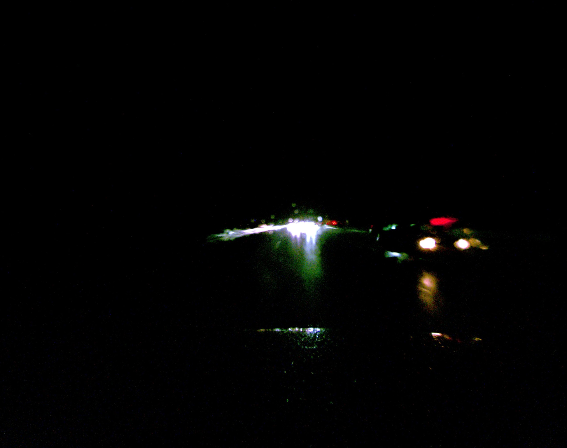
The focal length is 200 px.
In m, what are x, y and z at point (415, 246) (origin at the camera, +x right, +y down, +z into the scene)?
(5.70, 0.90, 8.67)

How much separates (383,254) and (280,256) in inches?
196

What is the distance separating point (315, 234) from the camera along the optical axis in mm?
27554

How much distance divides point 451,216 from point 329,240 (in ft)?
159

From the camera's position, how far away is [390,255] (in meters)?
9.04

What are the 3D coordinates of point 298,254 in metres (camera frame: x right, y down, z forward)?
(0.73, 1.56, 10.89)

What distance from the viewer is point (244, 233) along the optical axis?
24348 millimetres

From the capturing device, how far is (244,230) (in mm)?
24898

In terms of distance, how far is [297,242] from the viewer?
58.0 ft

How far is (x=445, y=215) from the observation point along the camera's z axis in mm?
50229

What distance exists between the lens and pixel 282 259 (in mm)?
9350

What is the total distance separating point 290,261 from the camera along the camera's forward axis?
901 centimetres

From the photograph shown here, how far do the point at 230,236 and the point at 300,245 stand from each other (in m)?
7.25

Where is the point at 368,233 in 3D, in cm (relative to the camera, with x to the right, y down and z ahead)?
(472, 42, 1123)

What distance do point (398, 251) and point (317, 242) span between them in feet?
26.7

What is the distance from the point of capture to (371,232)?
11.1 meters

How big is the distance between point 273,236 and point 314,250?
1537cm
